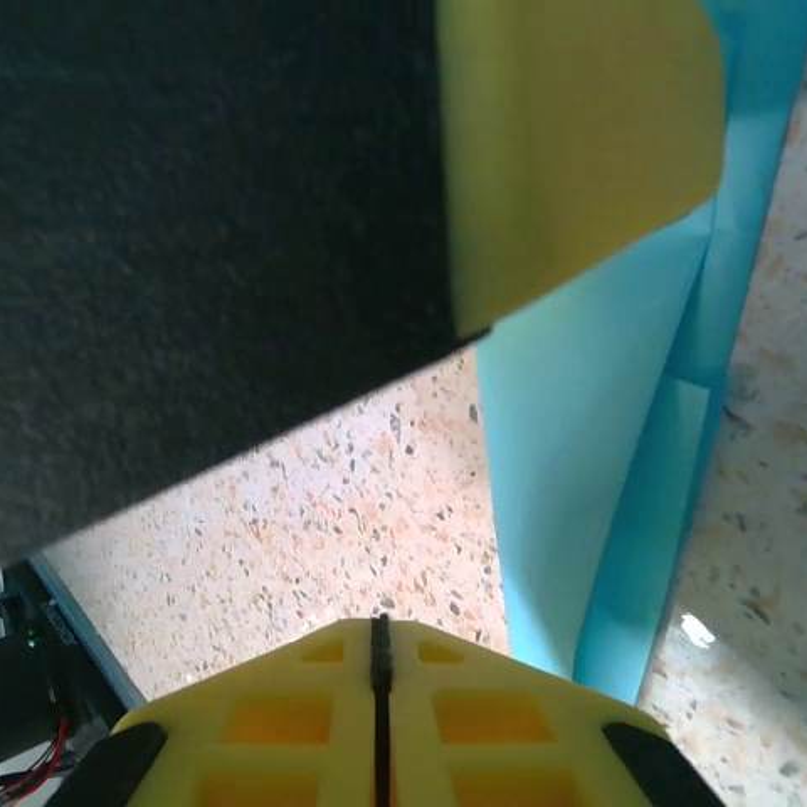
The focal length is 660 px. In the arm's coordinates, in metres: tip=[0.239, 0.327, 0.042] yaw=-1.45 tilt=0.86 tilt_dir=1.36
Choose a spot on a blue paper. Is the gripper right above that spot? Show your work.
Blue paper: pixel (602, 379)
Spot straight below the gripper: (528, 578)
Gap right in the picture ≈ 0.013 m
Gap up in the picture ≈ 0.037 m
Picture right, in the arm's axes = (cos(yaw), sin(yaw)) = (cos(-1.45), sin(-1.45)) = (0.121, -0.993)
Picture up, in the arm's axes = (-sin(yaw), cos(yaw)) = (0.993, 0.121)
Move = gap right × picture right + gap up × picture up = 0.013 × (0.121, -0.993) + 0.037 × (0.993, 0.121) = (0.038, -0.008) m
New position = tip + move = (0.239, 0.327) + (0.038, -0.008) = (0.277, 0.319) m
Distance to move = √(0.038² + (-0.008)²) = 0.039 m
Lined up (within 0.02 m)? 0.039 ≥ 0.02, so no
